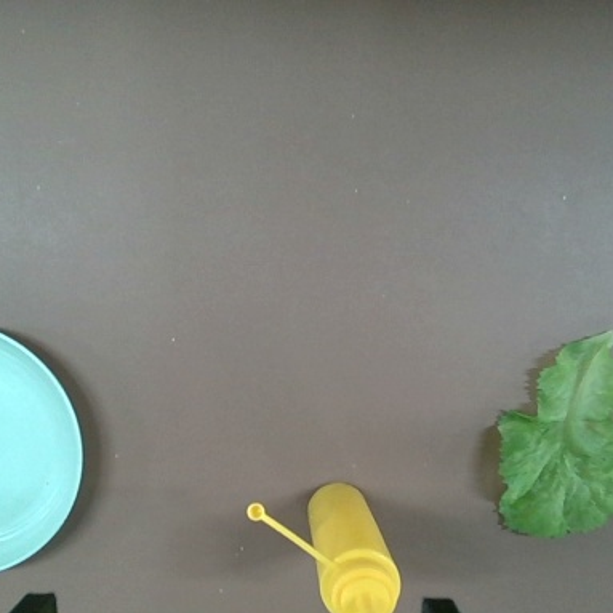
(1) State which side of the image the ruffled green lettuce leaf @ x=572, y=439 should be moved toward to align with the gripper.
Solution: left
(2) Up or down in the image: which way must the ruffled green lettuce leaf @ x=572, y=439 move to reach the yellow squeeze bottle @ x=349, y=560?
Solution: down
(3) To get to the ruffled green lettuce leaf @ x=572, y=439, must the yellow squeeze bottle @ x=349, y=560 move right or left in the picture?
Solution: right
